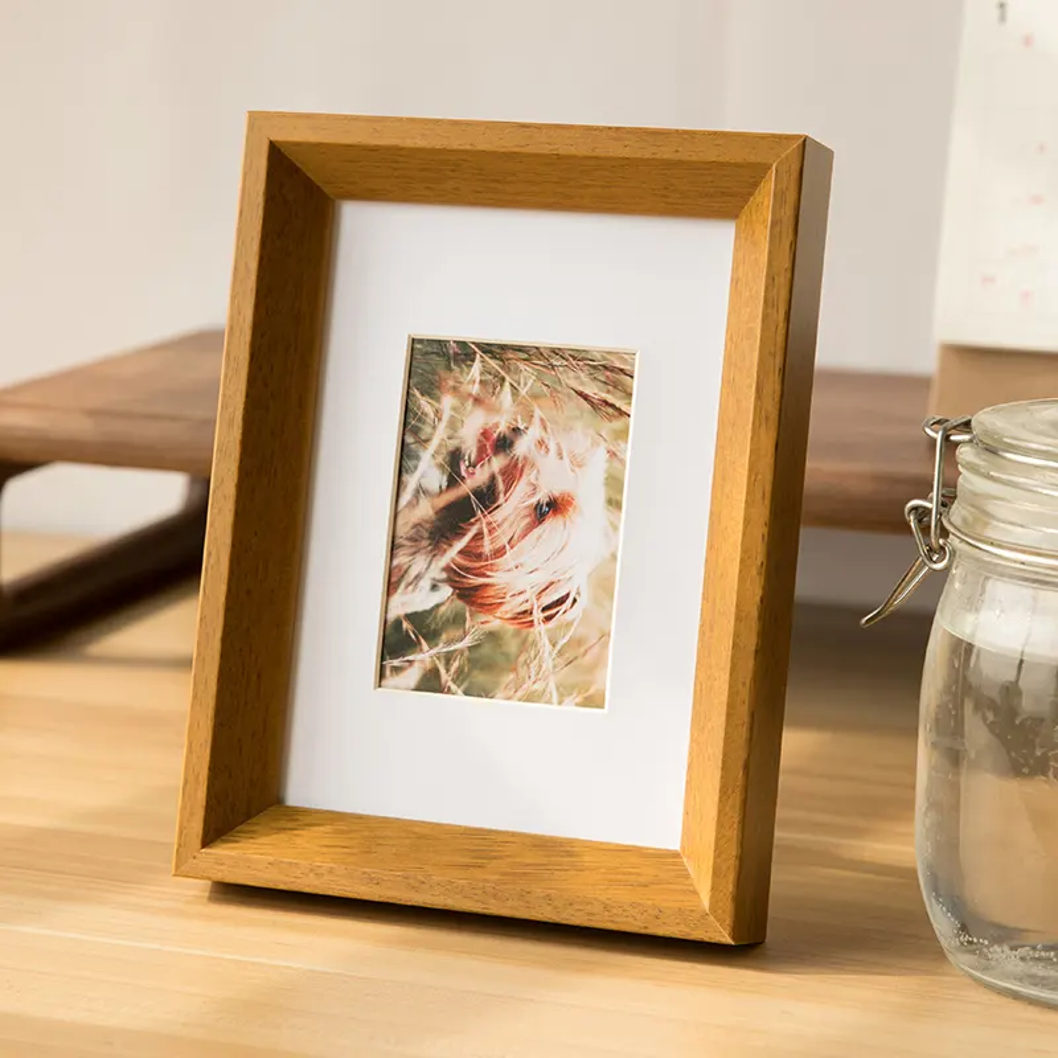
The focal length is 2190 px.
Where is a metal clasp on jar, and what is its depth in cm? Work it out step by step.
Location: (929, 519)
Edges: (868, 627), (958, 418)
Span in the image = √((958 - 868)² + (627 - 418)²) = 228 px
Physical span ≈ 6.2 cm
Distance from the camera = focal length · physical span / span in the image = 2190 · 6.2 / 228 = 59.6 cm
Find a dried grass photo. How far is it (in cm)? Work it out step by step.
Location: (508, 520)
Edges: (489, 697), (524, 345)
Span in the image = √((524 - 489)² + (697 - 345)²) = 354 px
Physical span ≈ 9.8 cm
Distance from the camera = focal length · physical span / span in the image = 2190 · 9.8 / 354 = 60.6 cm
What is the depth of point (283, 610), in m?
0.613
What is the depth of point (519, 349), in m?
0.610
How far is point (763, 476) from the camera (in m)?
0.571
